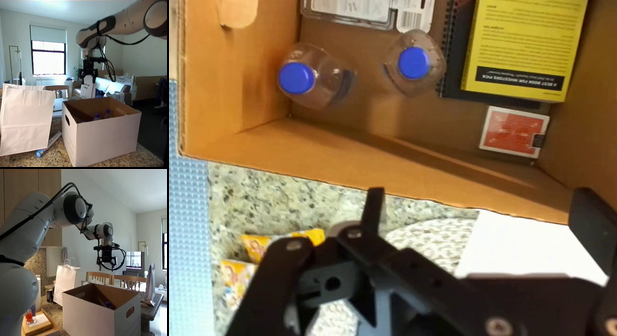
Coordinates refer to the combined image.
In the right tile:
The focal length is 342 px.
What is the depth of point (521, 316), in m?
0.08
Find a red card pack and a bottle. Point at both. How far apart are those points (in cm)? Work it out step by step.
Red card pack: pixel (514, 132), depth ≈ 51.4 cm
Bottle: pixel (322, 79), depth ≈ 35.9 cm
Gap across the image ≈ 24.8 cm
Depth gap = 51.4 − 35.9 = 15.5 cm
Total distance = √(gap across the image² + depth gap²) = √(24.8² + 15.5²) = 29.2 cm
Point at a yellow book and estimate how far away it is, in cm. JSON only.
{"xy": [526, 42], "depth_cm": 45.7}
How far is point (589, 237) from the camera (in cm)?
14.4
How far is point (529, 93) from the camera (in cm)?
47.4
